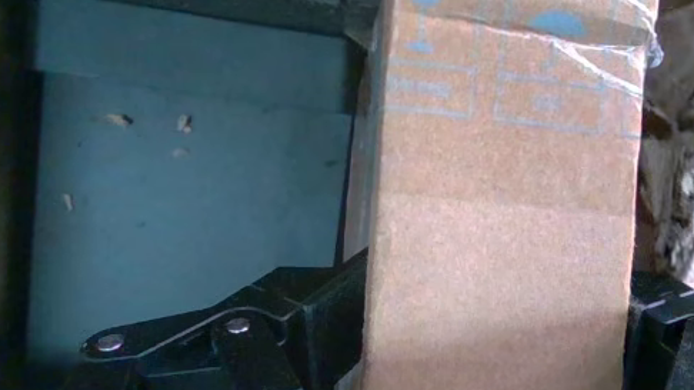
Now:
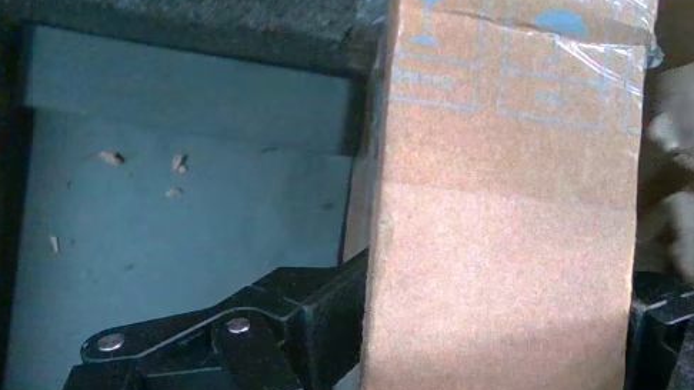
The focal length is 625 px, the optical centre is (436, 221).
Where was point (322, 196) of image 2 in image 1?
[322, 154]
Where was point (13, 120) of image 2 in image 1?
[23, 83]
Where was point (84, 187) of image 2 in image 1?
[94, 148]
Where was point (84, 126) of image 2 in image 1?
[92, 88]
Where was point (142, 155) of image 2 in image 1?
[148, 115]
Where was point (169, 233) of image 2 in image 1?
[177, 191]
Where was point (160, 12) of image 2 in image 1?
out of view
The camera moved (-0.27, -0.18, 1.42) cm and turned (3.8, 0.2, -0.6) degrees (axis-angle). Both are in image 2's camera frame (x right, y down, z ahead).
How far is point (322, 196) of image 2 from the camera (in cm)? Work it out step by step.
Same point in image 1: (322, 154)
Lens distortion: small
Without the rotation = (322, 154) rotated by (-3.8, -0.2, 0.6) degrees = (321, 194)
Parallax in y = 194 − 196 = -2 px, too small to triangulate
Depth ≈ 34.5 cm
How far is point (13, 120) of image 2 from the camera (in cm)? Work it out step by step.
Same point in image 1: (23, 83)
Lens distortion: small
Without the rotation = (23, 83) rotated by (-3.8, -0.2, 0.6) degrees = (26, 121)
Parallax in x = 26 − 13 = 13 px
Pixels from centre = 26 − 436 = -410 px
Depth = (focal length × move right − pixels from centre × move ahead) / parallax = (625 × (-0.27) − (-410) × 1.42) / 13 = (-168.75 − (-582.2)) / 13 = 413.45 / 13 = 31.8 cm
